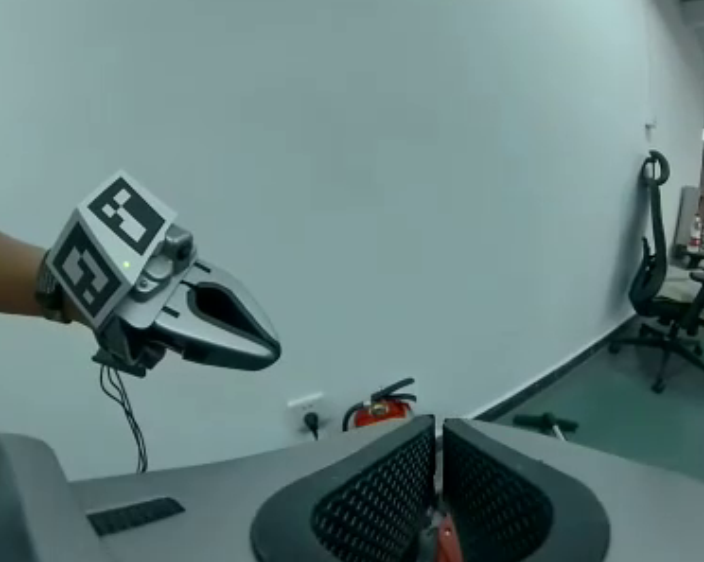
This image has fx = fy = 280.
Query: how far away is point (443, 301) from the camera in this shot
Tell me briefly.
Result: The z-distance from the camera to point (443, 301) is 738 mm.
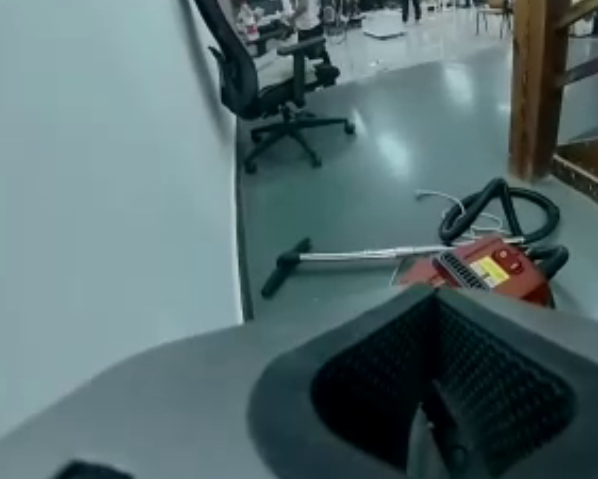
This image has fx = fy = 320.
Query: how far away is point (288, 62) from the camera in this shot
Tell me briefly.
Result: The z-distance from the camera to point (288, 62) is 1472 mm.
